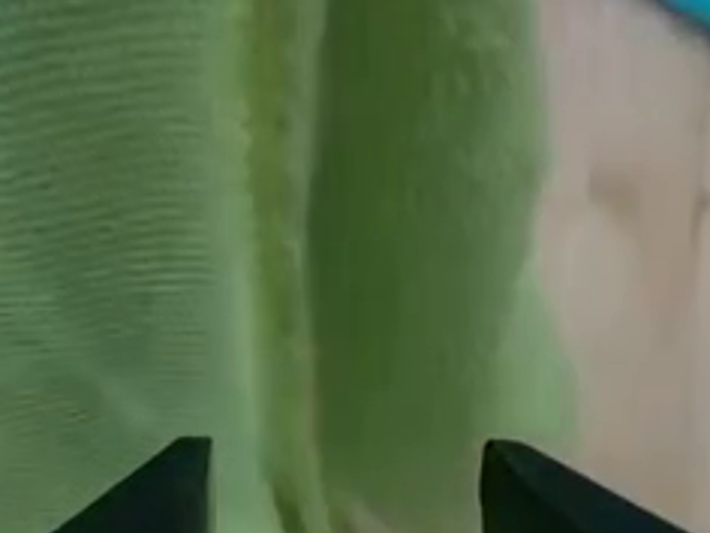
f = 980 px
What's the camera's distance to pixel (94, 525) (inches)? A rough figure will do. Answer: ~3 inches
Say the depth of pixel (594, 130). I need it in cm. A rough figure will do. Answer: ~40 centimetres
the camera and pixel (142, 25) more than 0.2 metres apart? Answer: No
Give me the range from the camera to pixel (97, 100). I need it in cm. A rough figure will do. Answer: ~11 centimetres
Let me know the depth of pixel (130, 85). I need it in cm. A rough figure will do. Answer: ~11 centimetres
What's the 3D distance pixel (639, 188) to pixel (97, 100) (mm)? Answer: ~313 millimetres
